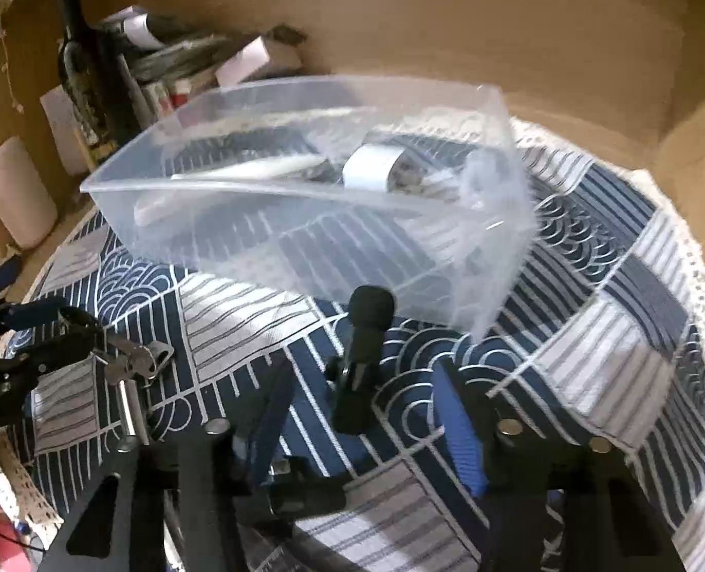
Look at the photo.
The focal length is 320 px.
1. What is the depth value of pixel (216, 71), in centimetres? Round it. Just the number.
27
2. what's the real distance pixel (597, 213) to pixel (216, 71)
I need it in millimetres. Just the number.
402
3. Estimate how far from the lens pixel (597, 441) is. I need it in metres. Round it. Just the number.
0.06
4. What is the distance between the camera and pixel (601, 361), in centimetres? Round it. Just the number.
12
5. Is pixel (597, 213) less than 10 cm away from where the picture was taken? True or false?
false
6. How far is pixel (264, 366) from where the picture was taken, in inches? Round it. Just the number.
6
